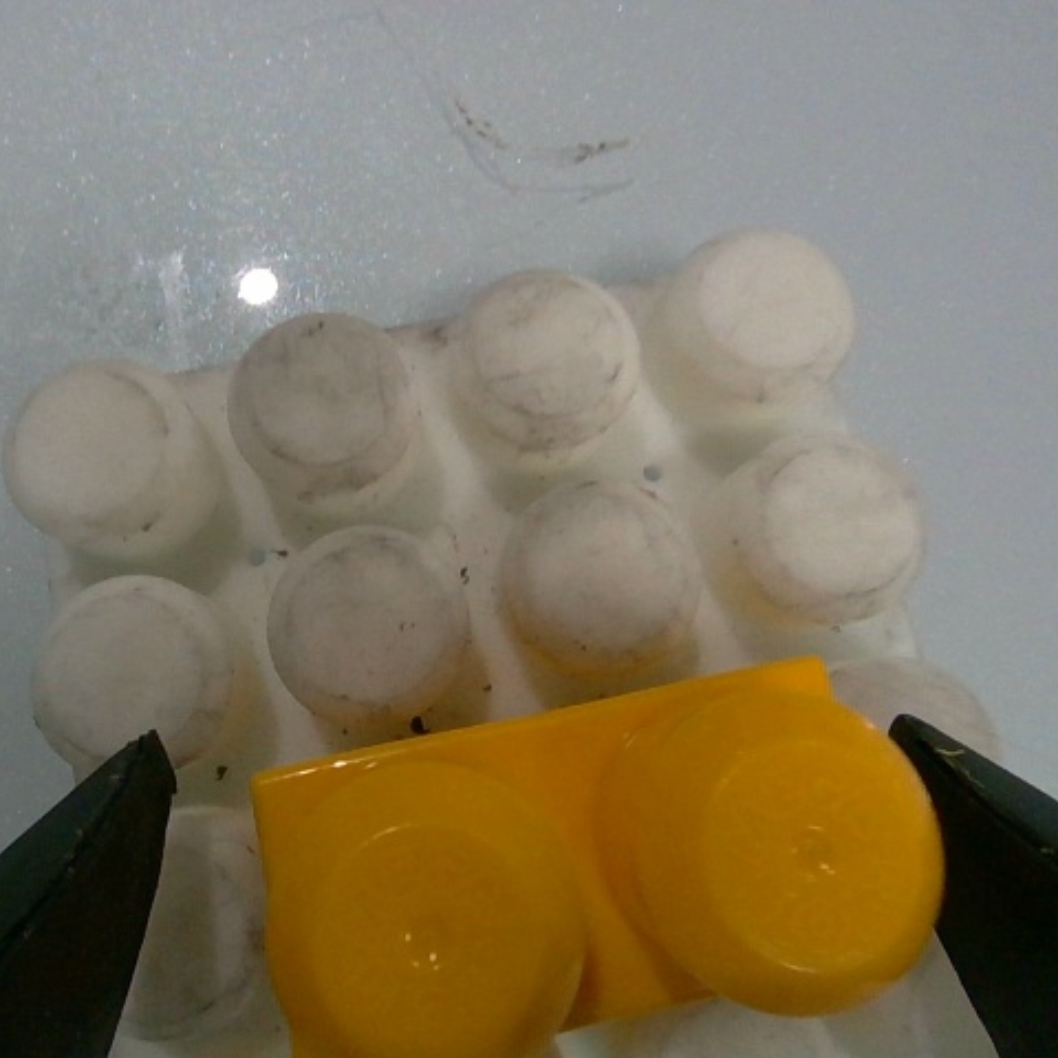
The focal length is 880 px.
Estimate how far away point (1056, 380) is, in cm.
14.8
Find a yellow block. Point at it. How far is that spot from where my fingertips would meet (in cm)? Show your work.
Where the fingertips would meet: pixel (497, 727), depth ≈ 10.2 cm
Yellow block: pixel (598, 871), depth ≈ 8.6 cm
Ahead = object depth - fingertip depth = 8.6 - 10.2 = -1.6 cm
Right of the fingertips ≈ 0.9 cm
Down from the fingertips ≈ 1.1 cm
Straight-line distance = sqrt(ahead^2 + right^2 + down^2) = sqrt((-1.6)^2 + 0.9^2 + 1.1^2) = 2.1 cm
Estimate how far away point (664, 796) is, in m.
0.08
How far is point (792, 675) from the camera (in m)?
0.10
